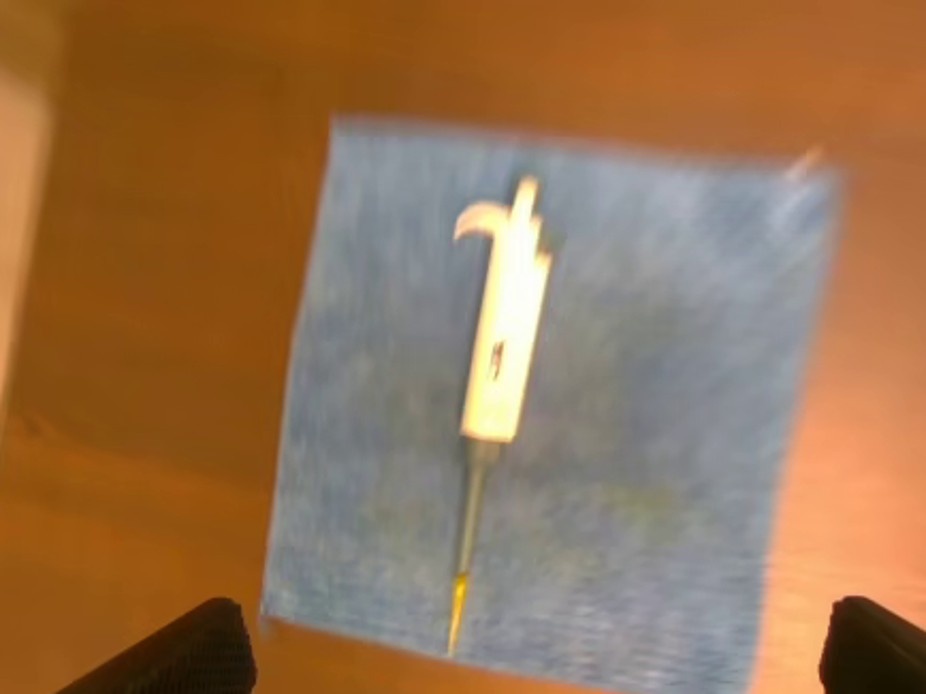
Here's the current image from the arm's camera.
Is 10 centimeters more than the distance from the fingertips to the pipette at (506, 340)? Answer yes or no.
No.
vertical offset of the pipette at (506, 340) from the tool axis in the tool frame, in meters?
0.071 meters down.
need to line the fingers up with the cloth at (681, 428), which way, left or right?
Right.
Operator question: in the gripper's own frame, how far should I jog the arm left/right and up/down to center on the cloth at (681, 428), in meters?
0.073 meters right and 0.116 meters down.
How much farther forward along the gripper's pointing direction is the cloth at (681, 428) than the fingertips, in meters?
0.264 meters.
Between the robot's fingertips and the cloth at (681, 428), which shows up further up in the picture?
The cloth at (681, 428).
